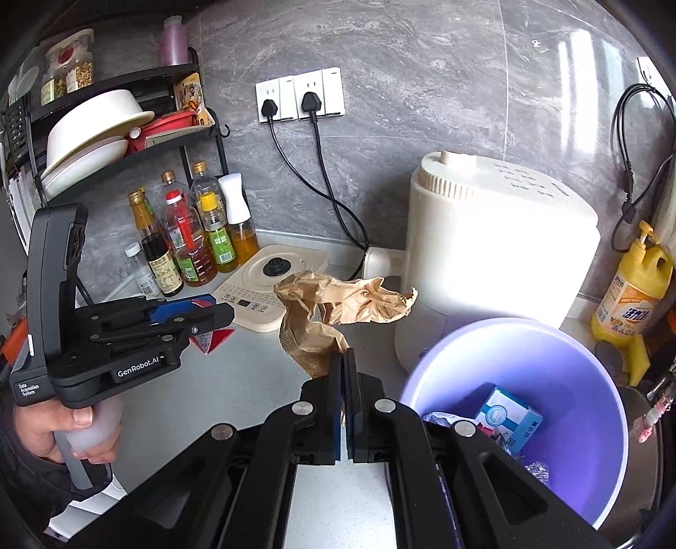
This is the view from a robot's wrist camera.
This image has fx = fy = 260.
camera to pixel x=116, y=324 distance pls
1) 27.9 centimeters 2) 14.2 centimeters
2
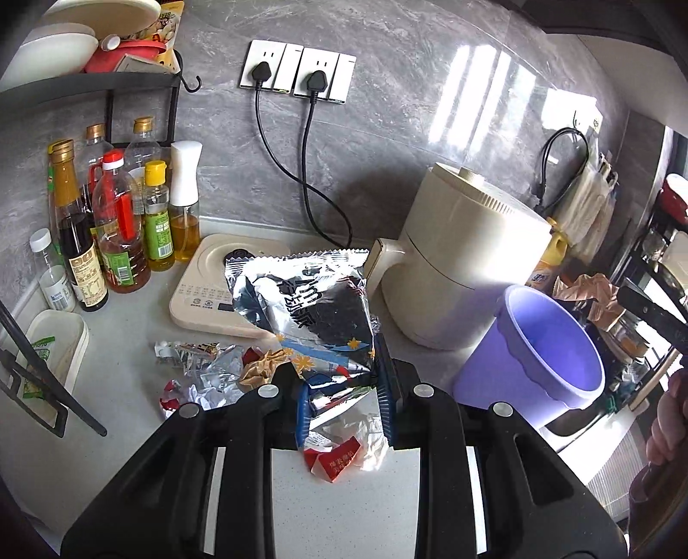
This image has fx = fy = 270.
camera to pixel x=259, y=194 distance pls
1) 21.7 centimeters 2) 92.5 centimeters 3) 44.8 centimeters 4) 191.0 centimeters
3
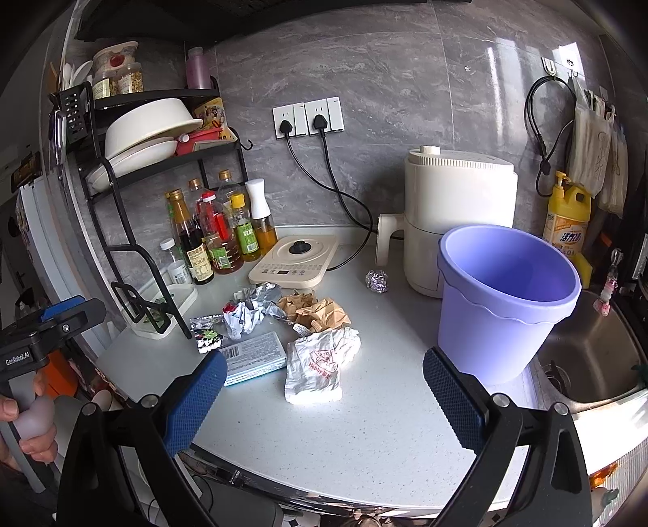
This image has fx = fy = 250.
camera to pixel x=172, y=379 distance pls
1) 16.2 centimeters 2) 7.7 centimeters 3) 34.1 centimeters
3
